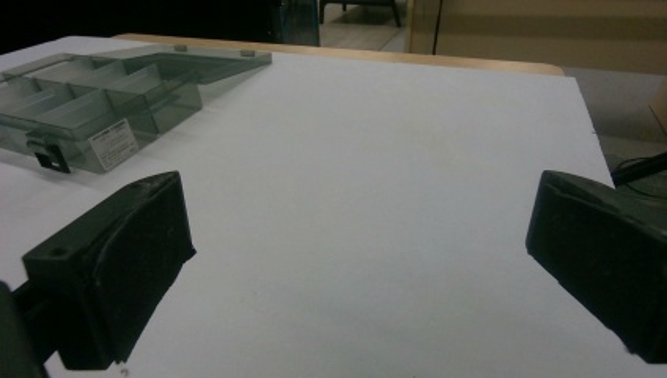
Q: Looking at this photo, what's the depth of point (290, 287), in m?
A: That's 0.177 m.
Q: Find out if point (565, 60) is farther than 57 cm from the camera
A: Yes.
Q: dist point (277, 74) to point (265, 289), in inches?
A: That's roughly 12.2 in.
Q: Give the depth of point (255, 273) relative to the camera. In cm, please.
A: 18.5 cm.
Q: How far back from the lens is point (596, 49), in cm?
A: I'd say 121.9 cm.
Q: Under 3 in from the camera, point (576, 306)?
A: No.
